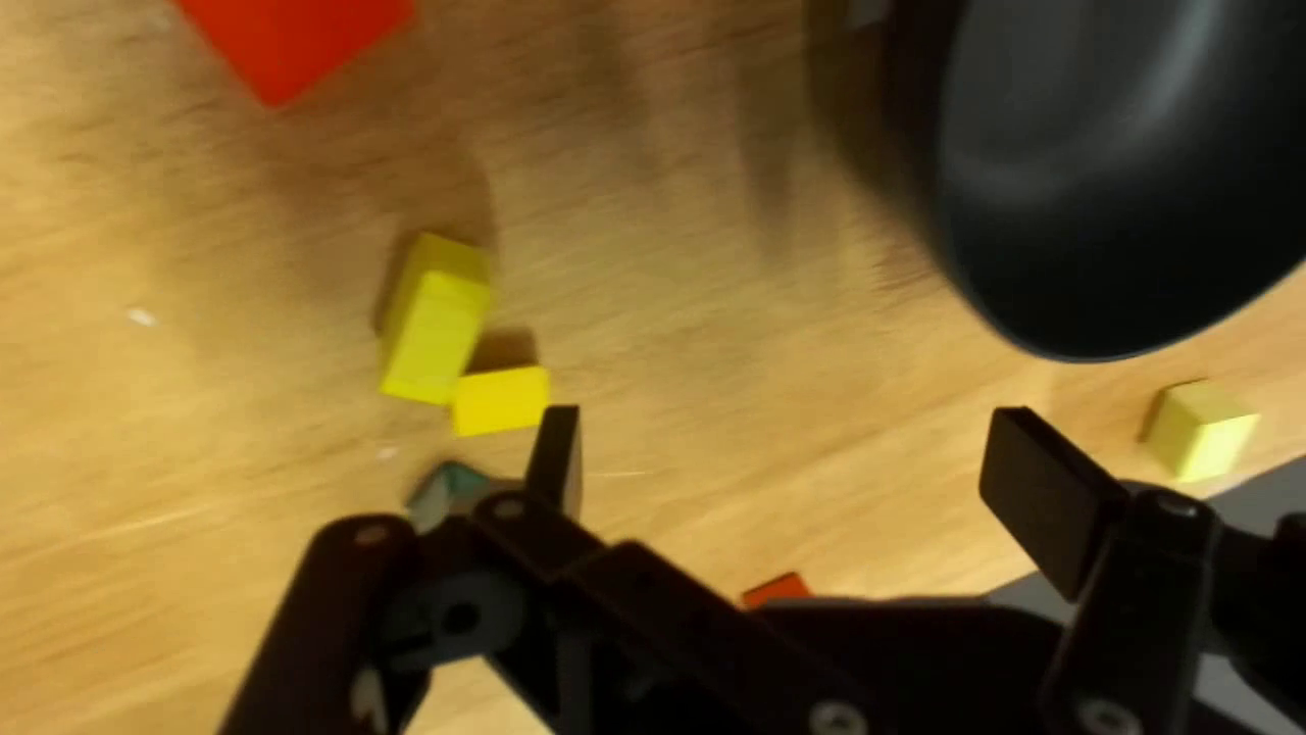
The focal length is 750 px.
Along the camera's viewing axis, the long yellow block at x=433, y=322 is 0.198 m out.
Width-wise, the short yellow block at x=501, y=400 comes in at 0.029 m.
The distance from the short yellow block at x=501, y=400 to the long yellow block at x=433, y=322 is 0.036 m.
